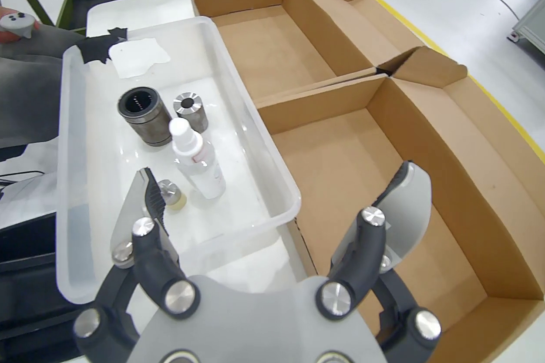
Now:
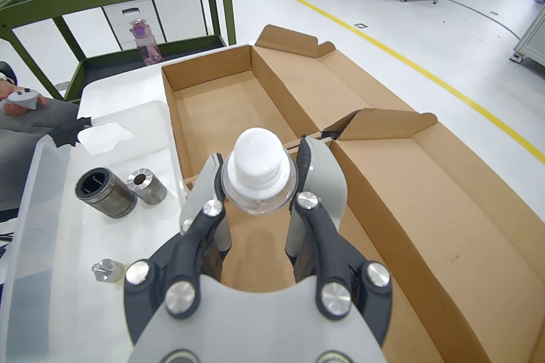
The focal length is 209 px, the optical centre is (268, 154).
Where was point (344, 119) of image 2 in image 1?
[400, 56]
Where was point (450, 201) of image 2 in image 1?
[479, 145]
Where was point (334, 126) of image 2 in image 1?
[387, 64]
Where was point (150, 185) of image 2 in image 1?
[199, 110]
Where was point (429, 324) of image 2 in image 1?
[466, 242]
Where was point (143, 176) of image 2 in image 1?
[191, 100]
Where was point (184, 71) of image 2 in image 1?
out of view
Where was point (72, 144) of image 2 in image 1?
[103, 60]
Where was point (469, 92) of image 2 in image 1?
[467, 65]
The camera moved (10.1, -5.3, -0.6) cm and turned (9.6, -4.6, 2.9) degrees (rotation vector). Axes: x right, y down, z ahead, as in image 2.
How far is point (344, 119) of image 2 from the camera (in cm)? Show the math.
Same point in image 1: (400, 56)
Lens distortion: too large to triangulate
Depth by eye ≈ 30.5 cm
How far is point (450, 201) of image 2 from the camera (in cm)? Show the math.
Same point in image 1: (479, 145)
Lens distortion: too large to triangulate
Depth by eye ≈ 29.7 cm
